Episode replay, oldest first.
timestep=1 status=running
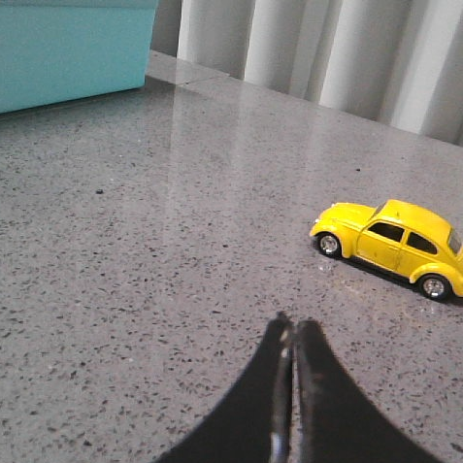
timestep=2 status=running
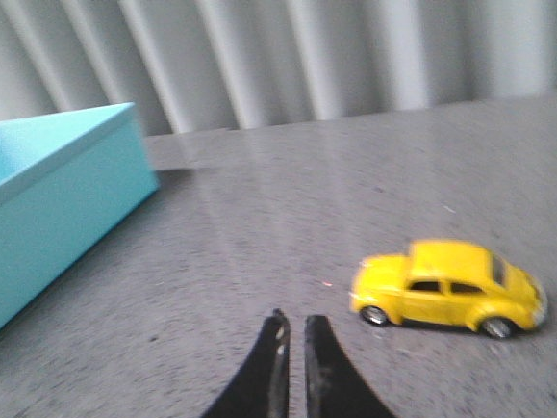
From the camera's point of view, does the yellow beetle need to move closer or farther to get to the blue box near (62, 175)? Farther.
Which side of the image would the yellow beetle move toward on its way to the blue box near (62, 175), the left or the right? Left.
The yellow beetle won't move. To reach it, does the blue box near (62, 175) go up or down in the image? Down.
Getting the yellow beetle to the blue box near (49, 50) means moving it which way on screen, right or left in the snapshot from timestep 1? Left.
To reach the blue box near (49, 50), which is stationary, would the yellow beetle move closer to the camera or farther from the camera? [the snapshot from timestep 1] Farther.
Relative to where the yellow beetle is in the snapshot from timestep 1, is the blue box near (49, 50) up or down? Up.
